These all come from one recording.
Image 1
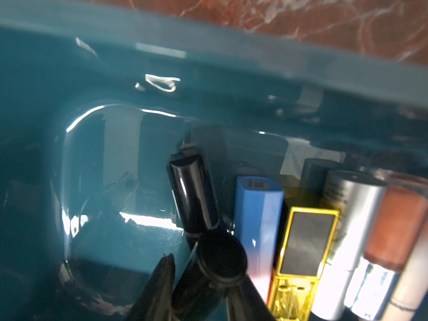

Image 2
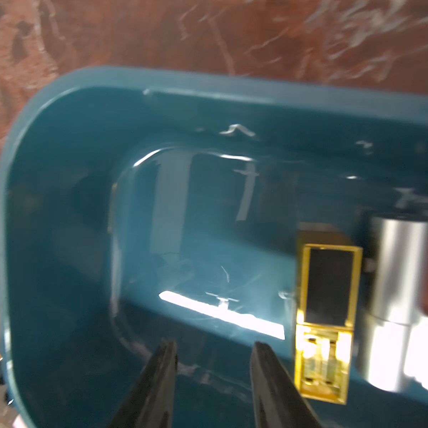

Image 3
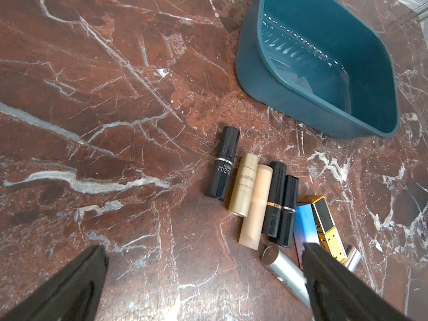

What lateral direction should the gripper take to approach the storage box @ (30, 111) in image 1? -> left
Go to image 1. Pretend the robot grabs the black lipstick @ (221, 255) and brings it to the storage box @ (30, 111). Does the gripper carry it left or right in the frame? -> left
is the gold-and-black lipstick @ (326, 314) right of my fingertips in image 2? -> yes
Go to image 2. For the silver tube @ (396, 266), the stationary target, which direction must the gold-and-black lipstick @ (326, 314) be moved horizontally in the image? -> right
